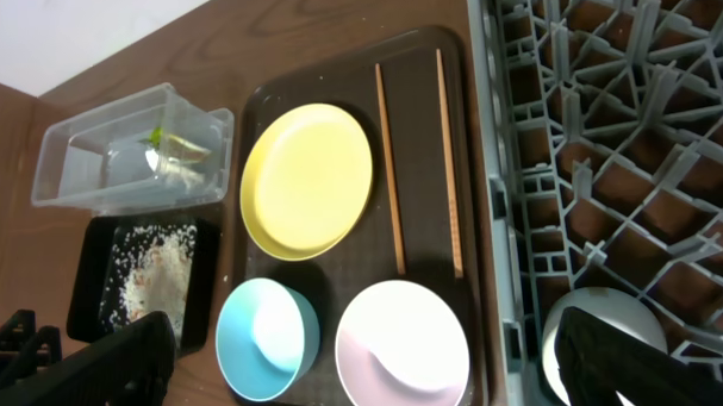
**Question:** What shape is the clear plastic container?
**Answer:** The clear plastic container is roughly rectangular.

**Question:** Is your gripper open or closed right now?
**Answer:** My gripper is open, with its two fingers spread wide apart.

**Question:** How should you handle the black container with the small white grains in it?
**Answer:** I should keep it level and move it slowly so that its loose contents don't spill.

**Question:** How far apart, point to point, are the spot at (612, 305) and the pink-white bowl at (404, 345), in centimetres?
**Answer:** ~18.0 centimeters

